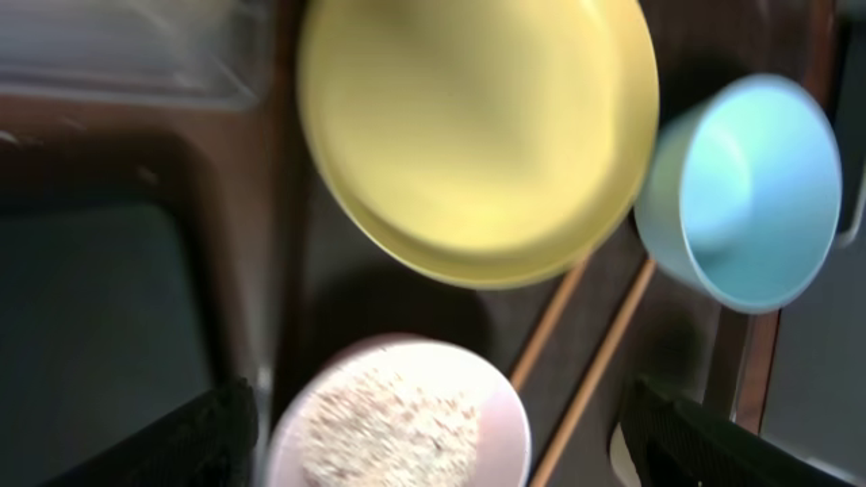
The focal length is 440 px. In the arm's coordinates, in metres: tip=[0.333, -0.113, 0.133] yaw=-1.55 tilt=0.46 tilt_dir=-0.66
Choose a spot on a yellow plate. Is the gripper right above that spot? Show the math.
Yellow plate: pixel (479, 100)
Spot straight below the gripper: (354, 282)
Gap right in the image ≈ 0.066 m
Gap up in the image ≈ 0.096 m
Image right, in the arm's axes = (cos(yaw), sin(yaw)) = (cos(-1.55), sin(-1.55)) = (0.021, -1.000)
Image up, in the arm's axes = (-sin(yaw), cos(yaw)) = (1.000, 0.021)
Move = gap right × image right + gap up × image up = 0.066 × (0.021, -1.000) + 0.096 × (1.000, 0.021) = (0.097, -0.064) m
Target = tip + move = (0.333, -0.113) + (0.097, -0.064) = (0.430, -0.177) m
Length of the move = √(0.097² + (-0.064)²) = 0.116 m
Lined up (within 0.02 m)? 0.116 ≥ 0.02, so no
